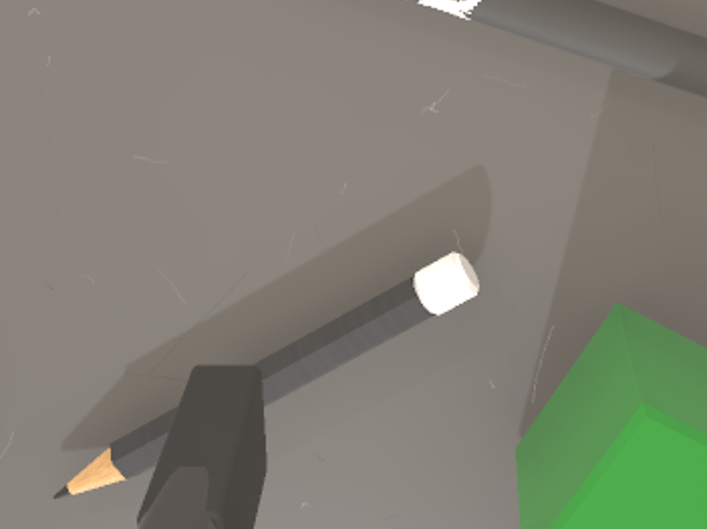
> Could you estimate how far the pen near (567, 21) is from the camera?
The pen near (567, 21) appears at a camera distance of 0.185 m.
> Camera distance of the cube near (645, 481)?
From where the picture was taken, the cube near (645, 481) is about 0.188 m away.
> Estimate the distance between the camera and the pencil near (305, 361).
From the viewpoint of this photo, the pencil near (305, 361) is 0.218 m away.
